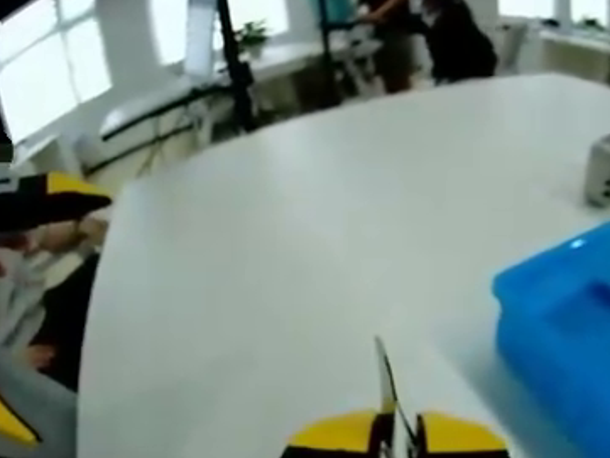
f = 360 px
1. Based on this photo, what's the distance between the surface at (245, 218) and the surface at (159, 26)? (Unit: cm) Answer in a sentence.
The real-world distance between the surface at (245, 218) and the surface at (159, 26) is approximately 390.6 cm.
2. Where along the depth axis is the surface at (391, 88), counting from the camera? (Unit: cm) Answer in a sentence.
Along the camera's viewing axis, the surface at (391, 88) is 225.1 cm out.
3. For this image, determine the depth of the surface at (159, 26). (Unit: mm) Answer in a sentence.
The surface at (159, 26) has a depth from the camera of 3231 mm.
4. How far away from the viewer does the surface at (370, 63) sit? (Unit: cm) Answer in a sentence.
Seen from the camera, the surface at (370, 63) lies at a depth of 214.6 cm.
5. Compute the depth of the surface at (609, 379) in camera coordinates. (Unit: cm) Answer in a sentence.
The camera is separated from the surface at (609, 379) by 13.8 cm.
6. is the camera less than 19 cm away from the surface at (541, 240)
no
